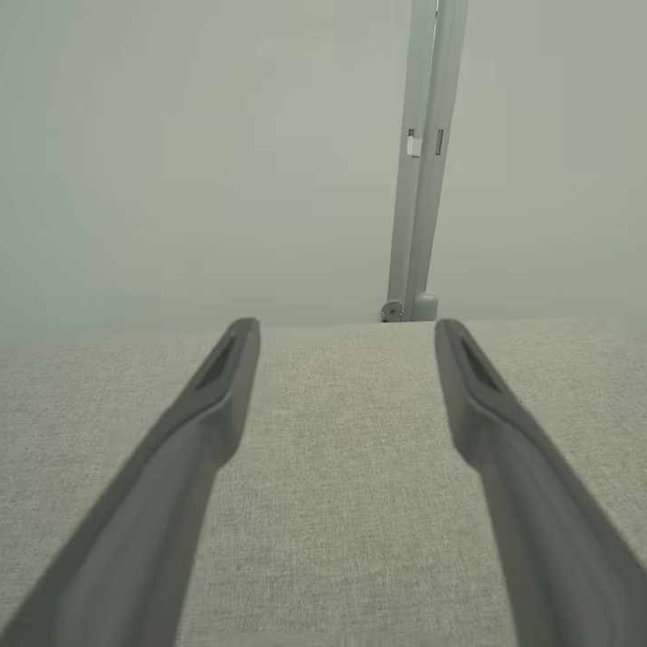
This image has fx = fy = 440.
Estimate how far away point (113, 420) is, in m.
0.27
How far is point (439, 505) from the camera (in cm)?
22.2
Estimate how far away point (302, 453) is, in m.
0.25
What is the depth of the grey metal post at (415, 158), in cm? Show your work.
Real size ≈ 7.0 cm
Opposite edges: (399, 157), (446, 162)
Size in pixels = sqrt((446 - 399)^2 + (162 - 157)^2) = 47 px
Depth = focal length * real size / size in pixels = 440 * 7.0 / 47 = 65.5 cm
